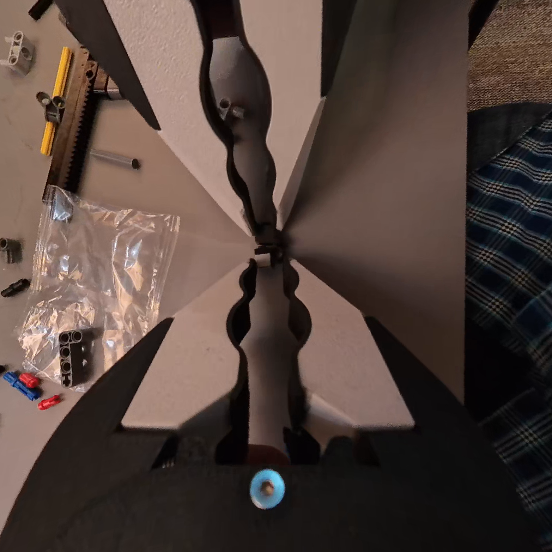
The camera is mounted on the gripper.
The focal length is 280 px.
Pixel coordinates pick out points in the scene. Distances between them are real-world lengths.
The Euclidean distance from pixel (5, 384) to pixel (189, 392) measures 18 cm.
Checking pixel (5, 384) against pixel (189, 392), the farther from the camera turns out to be pixel (5, 384).
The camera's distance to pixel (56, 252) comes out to 17 cm.
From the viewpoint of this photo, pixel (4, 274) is 18 cm away.
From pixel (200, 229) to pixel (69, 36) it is 16 cm.
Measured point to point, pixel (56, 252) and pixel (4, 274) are 4 cm apart.
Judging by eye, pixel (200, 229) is 16 cm from the camera.
